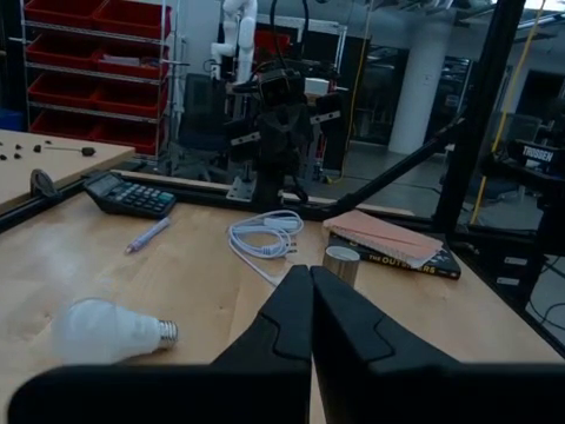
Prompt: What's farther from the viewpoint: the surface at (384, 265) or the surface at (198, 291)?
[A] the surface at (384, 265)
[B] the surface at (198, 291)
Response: [A]

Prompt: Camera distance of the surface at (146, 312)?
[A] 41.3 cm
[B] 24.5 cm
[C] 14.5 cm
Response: [A]

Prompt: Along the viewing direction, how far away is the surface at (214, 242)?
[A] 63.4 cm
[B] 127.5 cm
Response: [A]

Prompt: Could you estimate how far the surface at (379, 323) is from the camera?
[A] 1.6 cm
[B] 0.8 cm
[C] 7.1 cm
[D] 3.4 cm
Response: [C]

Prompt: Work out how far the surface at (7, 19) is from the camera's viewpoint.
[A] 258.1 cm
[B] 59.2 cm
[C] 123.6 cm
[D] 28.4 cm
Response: [A]

